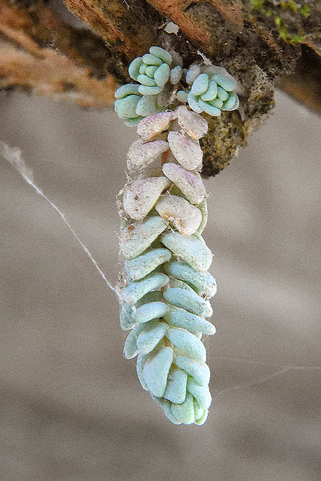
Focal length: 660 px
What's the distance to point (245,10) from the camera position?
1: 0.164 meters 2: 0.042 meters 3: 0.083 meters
3

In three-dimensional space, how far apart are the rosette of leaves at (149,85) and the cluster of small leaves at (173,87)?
0.005 meters

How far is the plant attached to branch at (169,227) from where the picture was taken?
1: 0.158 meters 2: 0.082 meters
2

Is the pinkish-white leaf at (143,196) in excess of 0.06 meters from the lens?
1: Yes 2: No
1

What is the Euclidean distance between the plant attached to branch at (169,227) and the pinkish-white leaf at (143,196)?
0.005 meters

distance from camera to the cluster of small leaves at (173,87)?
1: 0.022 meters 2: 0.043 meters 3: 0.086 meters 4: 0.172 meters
3

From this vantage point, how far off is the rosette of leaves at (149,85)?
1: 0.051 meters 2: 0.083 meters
2

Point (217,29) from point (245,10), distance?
0.005 meters

